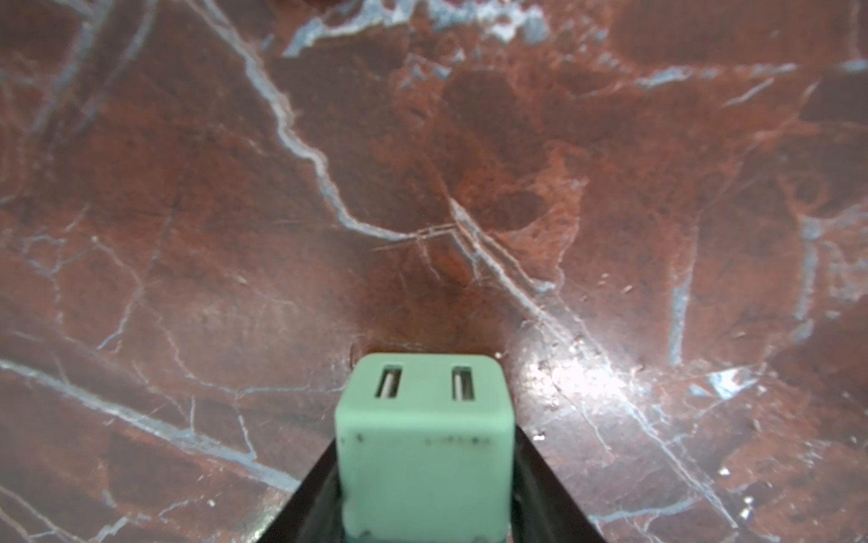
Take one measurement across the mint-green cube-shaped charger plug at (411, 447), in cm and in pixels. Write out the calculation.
True size ≈ 3.9 cm
Endpoints: (337, 446), (513, 450)
Apparent size = √((513 - 337)² + (450 - 446)²) = 176 px
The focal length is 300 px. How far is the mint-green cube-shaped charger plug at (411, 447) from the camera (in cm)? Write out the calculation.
Depth = focal length × true size / apparent size = 300 × 3.9 / 176 = 6.6 cm
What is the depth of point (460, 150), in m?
0.071
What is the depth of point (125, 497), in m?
0.113
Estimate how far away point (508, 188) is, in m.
0.073
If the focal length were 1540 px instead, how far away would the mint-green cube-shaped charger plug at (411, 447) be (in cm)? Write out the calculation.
Depth = focal length × true size / apparent size = 1540 × 3.9 / 176 = 34.1 cm
